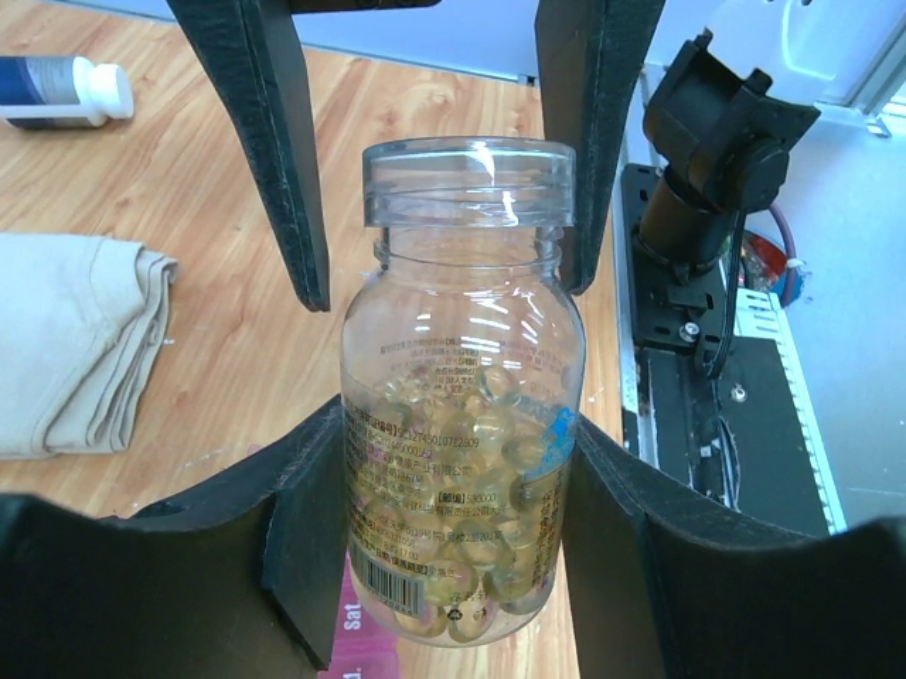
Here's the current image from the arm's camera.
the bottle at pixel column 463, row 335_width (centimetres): 4.6
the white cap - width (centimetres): 3.1
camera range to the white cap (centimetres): 42.4
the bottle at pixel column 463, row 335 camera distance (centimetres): 9.3
